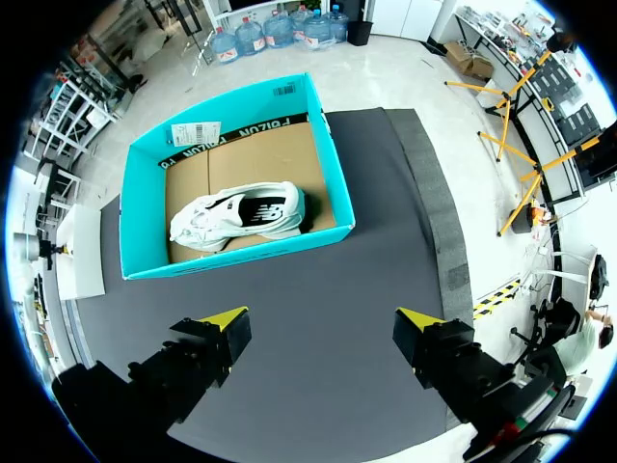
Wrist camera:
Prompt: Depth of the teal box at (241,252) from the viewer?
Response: The depth is 232 mm.

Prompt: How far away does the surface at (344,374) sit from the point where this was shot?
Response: Approximately 353 mm.

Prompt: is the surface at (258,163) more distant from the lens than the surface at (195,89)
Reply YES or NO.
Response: NO.

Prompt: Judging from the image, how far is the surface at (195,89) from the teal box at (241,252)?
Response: 2313 mm or so.

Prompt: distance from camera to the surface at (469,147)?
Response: 1261 mm, roughly.

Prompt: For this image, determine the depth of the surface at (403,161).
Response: Somewhere near 407 mm.

